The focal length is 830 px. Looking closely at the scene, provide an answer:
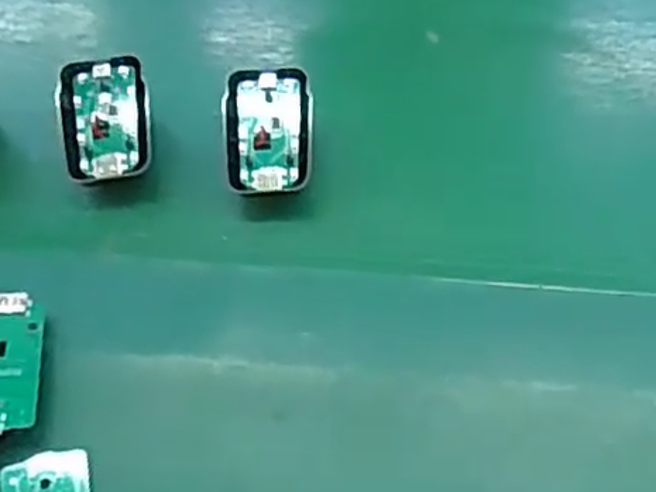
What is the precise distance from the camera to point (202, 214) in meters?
0.451

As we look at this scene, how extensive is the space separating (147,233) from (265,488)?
0.151m

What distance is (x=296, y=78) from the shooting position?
444 mm

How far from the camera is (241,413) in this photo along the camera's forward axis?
375 mm

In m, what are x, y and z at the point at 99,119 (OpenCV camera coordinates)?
(-0.116, -0.068, 0.451)

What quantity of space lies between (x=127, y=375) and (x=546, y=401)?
0.606ft

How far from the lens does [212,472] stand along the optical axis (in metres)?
0.363

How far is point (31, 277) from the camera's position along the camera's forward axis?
1.394 feet

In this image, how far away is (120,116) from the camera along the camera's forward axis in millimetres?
452

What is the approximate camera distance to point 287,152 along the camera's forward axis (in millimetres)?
434

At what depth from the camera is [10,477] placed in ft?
1.200

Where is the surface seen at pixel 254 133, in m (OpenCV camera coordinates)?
(-0.035, -0.060, 0.437)

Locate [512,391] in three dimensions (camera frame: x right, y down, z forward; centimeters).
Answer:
(8.4, 6.4, 37.1)

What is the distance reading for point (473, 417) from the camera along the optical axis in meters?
0.366
